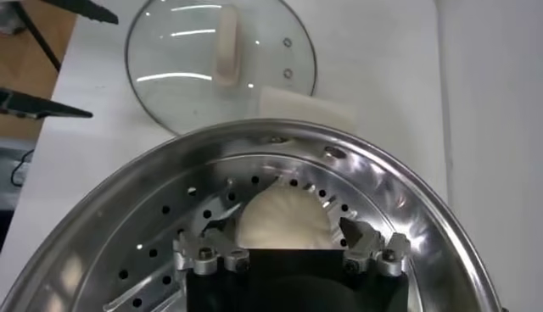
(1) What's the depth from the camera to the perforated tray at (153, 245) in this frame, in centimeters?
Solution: Around 24.5 cm.
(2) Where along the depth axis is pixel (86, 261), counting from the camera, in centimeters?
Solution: Roughly 22.6 cm.
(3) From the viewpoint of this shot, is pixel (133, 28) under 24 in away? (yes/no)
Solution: yes
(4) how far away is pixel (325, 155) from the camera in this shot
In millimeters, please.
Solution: I'd say 253 mm.
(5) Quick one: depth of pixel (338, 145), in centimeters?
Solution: Somewhere near 24.6 cm.
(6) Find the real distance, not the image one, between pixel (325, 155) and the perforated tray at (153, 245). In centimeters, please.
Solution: Close to 17.3 cm.
